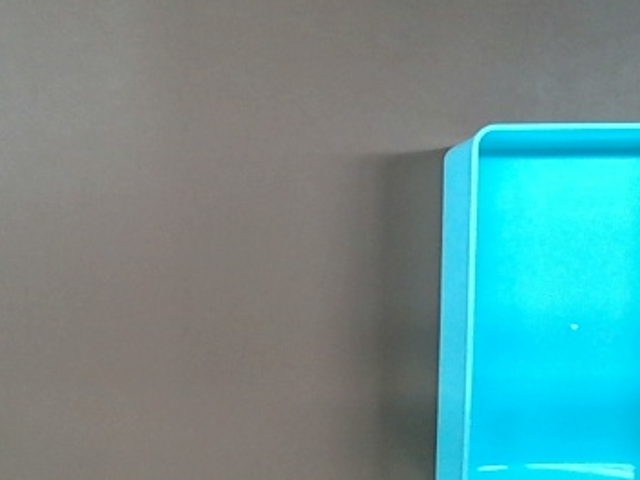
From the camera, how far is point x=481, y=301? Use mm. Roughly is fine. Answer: Around 574 millimetres.
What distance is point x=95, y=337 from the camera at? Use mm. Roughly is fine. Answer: Around 549 millimetres.
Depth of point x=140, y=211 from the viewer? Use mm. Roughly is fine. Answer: Around 547 millimetres.
